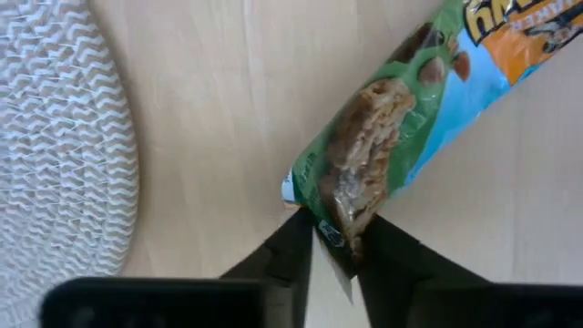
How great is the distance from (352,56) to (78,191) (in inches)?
4.42

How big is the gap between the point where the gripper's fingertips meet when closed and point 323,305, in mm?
38

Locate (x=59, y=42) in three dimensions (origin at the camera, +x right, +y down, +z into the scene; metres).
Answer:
(-0.079, -0.042, 0.098)

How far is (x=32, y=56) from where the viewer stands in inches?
3.93

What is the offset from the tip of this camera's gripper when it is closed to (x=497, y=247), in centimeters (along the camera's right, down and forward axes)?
(6.6, 1.1, 0.0)

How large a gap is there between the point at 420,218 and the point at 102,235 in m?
0.123

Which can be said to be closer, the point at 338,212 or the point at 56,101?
the point at 338,212

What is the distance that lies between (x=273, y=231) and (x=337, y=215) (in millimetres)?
18

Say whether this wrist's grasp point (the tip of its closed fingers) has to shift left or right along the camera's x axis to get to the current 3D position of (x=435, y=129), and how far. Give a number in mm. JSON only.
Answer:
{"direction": "right", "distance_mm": 27}

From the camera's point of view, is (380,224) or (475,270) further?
(475,270)

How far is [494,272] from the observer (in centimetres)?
11.2

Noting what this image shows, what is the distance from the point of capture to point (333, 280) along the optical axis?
116 millimetres

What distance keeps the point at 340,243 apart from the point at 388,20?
0.072 meters

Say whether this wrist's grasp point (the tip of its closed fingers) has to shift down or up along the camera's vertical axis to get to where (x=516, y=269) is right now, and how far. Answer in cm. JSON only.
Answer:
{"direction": "down", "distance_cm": 2.0}

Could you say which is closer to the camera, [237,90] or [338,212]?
[338,212]

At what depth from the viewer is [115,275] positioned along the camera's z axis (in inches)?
4.79

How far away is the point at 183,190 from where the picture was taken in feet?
0.367

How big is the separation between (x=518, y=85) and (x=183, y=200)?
124 millimetres

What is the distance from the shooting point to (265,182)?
0.358ft

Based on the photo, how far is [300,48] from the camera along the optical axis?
98 mm

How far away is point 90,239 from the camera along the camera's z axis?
0.380 ft

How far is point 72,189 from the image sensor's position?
111 mm

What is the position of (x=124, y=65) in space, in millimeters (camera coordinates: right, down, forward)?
(-60, -36, 103)

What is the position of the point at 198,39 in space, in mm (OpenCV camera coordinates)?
(-33, -43, 99)
